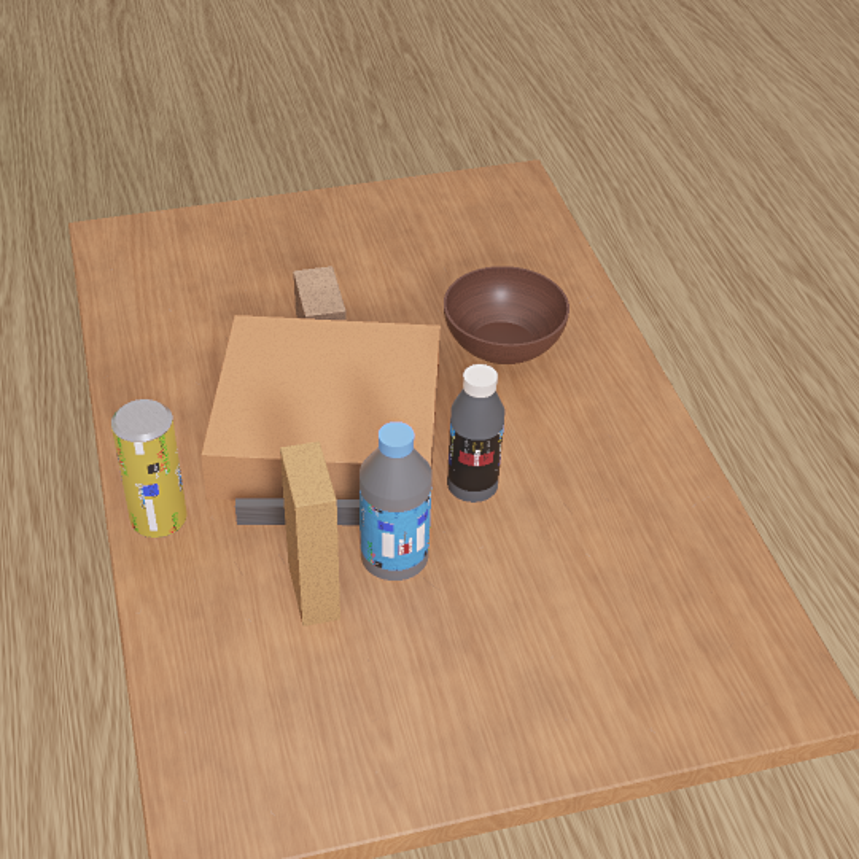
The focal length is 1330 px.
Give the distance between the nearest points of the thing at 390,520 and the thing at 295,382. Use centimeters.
2.3 centimeters

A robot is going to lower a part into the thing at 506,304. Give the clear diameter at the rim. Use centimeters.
12.7 centimeters

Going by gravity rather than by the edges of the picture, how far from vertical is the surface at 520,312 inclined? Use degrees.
46 deg

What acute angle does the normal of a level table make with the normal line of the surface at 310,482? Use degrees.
0 deg

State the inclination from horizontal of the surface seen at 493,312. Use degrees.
42 deg

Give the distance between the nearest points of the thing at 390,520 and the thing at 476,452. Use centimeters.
6.1 centimeters

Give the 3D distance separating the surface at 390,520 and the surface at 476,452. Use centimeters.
12.5 centimeters

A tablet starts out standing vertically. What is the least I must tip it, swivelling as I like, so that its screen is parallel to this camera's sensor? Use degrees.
44 deg

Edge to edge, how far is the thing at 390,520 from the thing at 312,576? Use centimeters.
3.3 centimeters

